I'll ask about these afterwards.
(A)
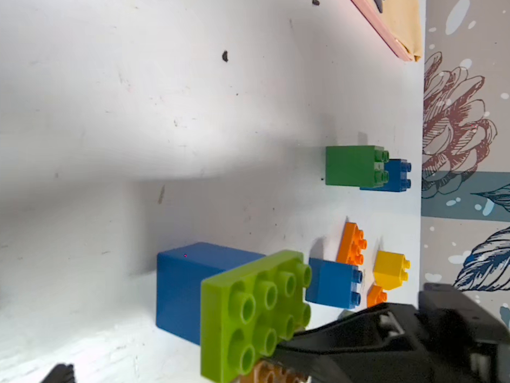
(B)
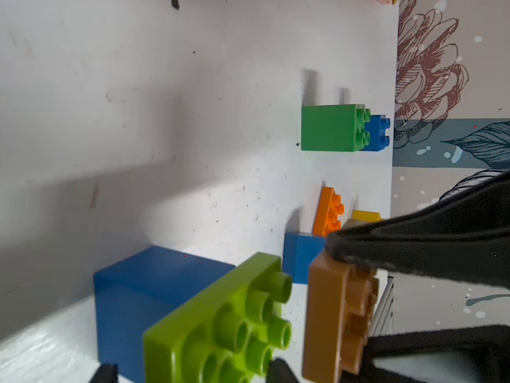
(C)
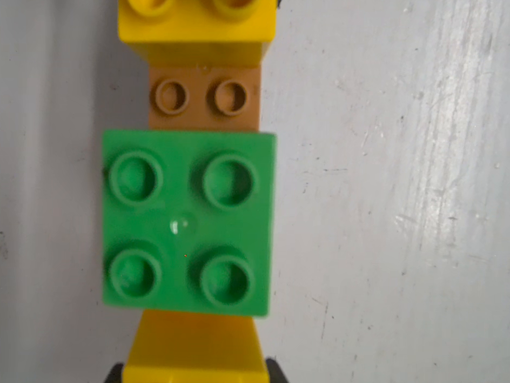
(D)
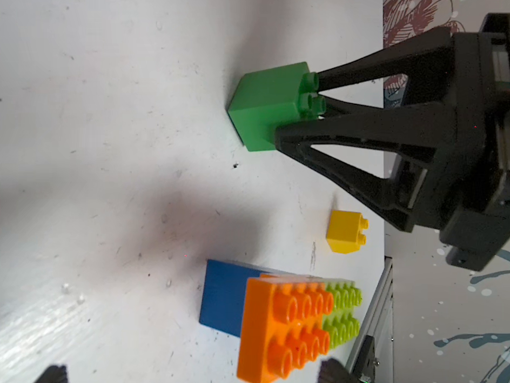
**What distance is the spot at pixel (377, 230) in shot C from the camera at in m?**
0.17m.

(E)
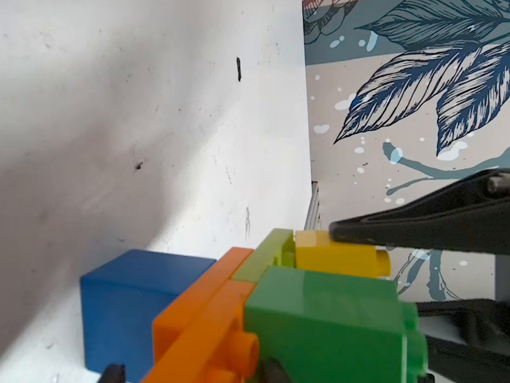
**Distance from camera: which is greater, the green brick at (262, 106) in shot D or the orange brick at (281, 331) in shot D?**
The green brick.

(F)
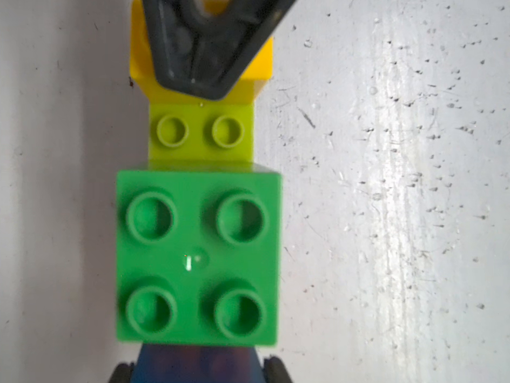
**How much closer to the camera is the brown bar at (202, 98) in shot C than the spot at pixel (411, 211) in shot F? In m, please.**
0.09m.

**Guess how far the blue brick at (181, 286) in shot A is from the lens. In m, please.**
0.15m.

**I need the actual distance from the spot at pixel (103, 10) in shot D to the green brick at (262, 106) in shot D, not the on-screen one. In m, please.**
0.10m.

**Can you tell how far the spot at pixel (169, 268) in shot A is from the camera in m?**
0.16m.

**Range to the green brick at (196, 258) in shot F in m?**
0.08m.

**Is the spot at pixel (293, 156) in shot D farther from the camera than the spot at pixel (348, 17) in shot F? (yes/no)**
Yes.

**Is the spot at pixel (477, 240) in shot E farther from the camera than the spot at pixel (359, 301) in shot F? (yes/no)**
No.

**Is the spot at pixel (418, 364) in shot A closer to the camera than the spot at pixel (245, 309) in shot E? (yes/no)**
No.

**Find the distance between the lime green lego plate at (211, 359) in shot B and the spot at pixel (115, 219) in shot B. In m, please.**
0.06m.

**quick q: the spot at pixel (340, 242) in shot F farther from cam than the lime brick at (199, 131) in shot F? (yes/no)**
Yes.

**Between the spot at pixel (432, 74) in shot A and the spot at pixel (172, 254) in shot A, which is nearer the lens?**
The spot at pixel (172, 254) in shot A.

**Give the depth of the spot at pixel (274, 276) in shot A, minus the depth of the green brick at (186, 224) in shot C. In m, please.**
0.06m.

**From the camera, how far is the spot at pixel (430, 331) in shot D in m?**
0.79m.

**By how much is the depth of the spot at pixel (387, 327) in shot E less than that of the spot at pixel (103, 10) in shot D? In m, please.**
0.03m.

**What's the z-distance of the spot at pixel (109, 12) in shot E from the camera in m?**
0.12m.

